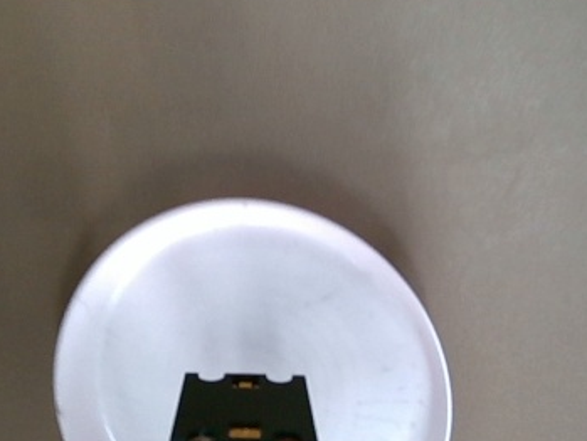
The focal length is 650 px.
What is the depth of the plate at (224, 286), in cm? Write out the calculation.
True span ≈ 18.2 cm
Edge pixels: (56, 355), (448, 374)
Span in pixels = √((448 - 56)² + (374 - 355)²) = 392 px
Distance = focal length × true span / span in pixels = 650 × 18.2 / 392 = 30.2 cm
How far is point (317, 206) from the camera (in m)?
0.29
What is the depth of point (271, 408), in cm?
15.2
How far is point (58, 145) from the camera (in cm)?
31.0
